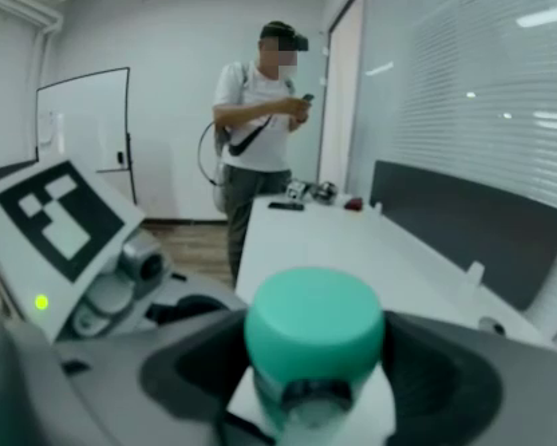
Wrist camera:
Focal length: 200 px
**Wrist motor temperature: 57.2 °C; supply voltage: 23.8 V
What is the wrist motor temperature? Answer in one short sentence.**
The wrist motor temperature is 57.2 °C.

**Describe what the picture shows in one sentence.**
A gripper is at a teal-topped object in the foreground, while someone in a white shirt and a headset stands by a long white table in a room with a whiteboard.

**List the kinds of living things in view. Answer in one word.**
Person

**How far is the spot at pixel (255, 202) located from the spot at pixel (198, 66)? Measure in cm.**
218.5 cm

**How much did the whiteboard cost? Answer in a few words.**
Can't tell from the photo.

